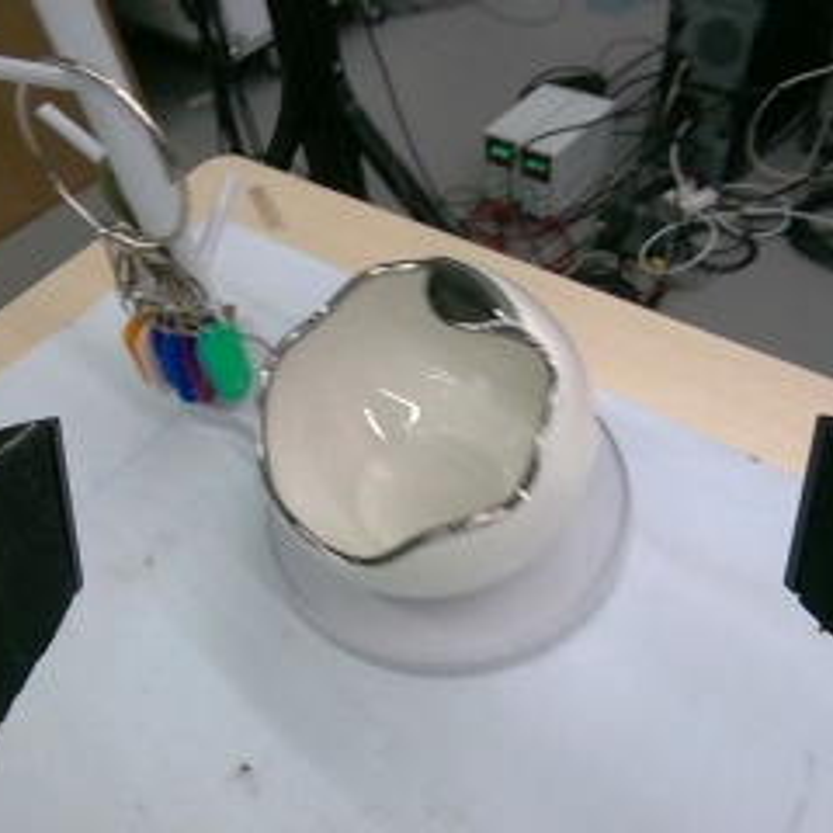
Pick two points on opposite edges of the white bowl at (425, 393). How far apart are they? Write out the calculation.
Actual size ~ 13.0 cm
Opposite edges: (262, 426), (591, 426)
Size in the image = 591 - 262 = 329 px
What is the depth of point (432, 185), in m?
1.648
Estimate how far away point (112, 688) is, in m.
0.331
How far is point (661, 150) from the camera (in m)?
1.441
